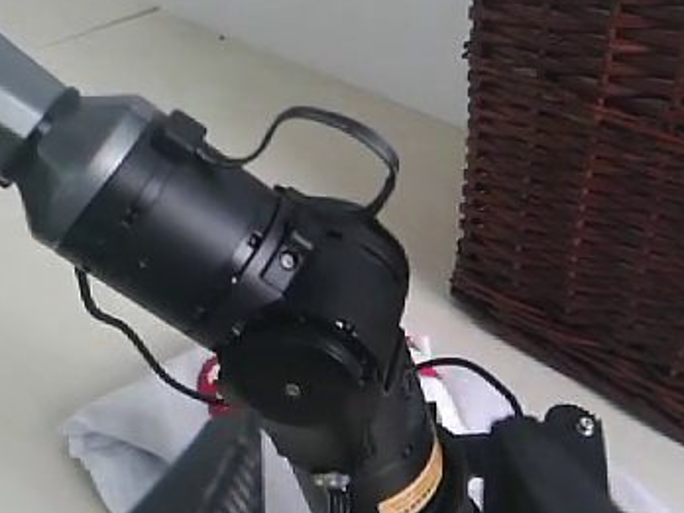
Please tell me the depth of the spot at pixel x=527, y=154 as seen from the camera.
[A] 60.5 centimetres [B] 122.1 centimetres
A

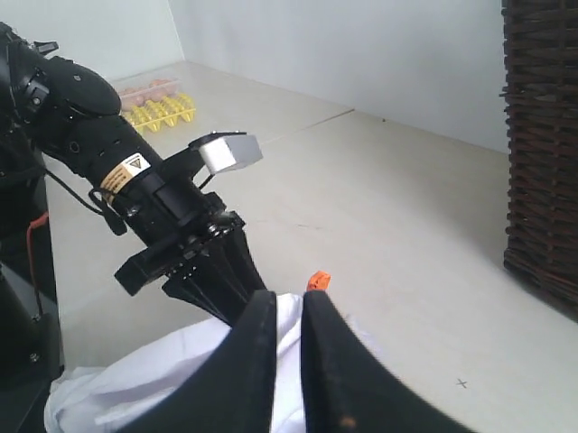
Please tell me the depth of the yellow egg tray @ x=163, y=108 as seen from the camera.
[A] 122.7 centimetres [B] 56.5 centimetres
A

